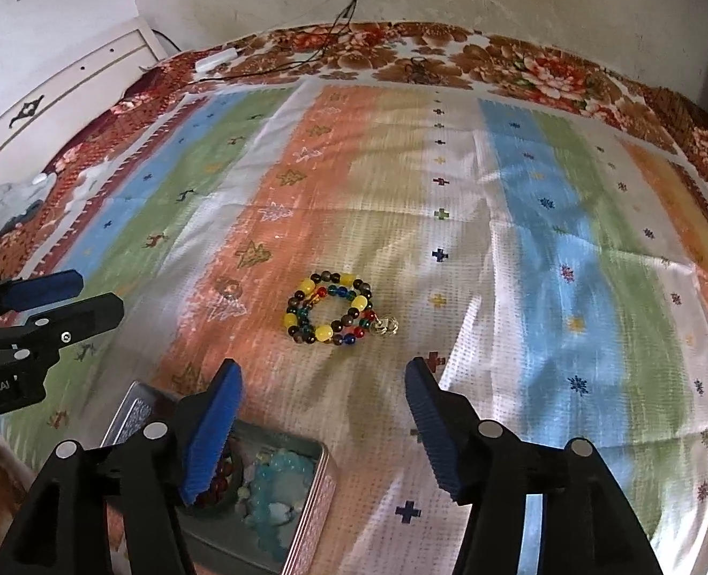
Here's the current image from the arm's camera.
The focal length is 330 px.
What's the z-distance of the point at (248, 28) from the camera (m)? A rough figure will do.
0.81 meters
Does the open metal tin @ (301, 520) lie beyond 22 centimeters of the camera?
no
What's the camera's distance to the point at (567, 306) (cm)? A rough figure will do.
27 centimeters
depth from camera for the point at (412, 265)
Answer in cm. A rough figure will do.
31 centimeters
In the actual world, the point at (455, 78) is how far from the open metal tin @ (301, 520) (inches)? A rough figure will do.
32 inches
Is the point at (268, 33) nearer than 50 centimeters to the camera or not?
no
